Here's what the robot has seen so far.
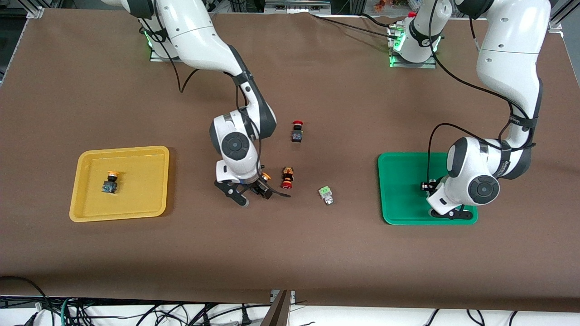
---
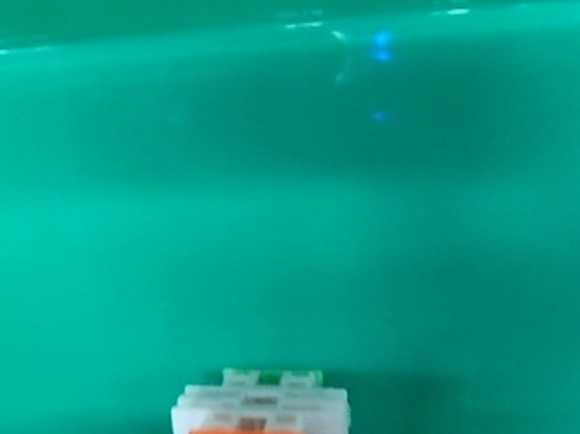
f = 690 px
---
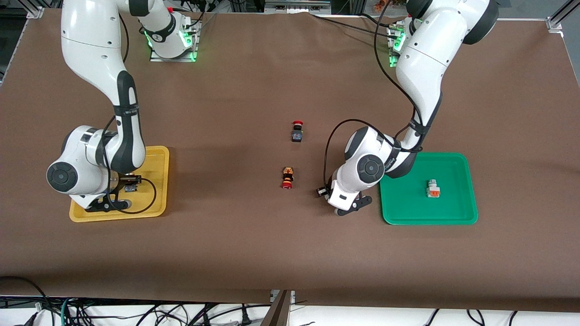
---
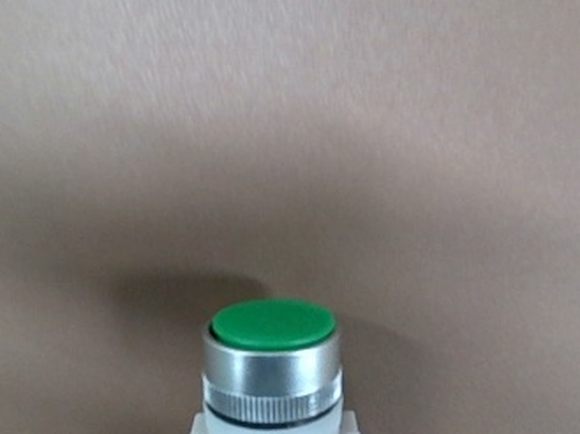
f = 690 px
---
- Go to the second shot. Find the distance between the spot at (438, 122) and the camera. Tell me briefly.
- It's 138 millimeters away.
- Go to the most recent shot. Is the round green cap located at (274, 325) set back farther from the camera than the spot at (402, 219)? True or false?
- false
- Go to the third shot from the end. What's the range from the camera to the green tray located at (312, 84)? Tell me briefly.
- I'd estimate 139 millimeters.
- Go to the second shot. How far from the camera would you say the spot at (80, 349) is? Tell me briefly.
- About 164 millimeters.
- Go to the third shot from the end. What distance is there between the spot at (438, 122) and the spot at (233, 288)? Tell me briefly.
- Straight line: 57 millimeters.
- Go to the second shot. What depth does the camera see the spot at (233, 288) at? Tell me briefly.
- 154 millimeters.
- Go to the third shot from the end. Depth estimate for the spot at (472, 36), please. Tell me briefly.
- About 133 millimeters.
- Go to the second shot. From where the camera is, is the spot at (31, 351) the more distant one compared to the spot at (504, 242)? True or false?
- true
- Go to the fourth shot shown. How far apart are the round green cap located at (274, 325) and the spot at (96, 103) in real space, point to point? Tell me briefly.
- Around 57 millimeters.
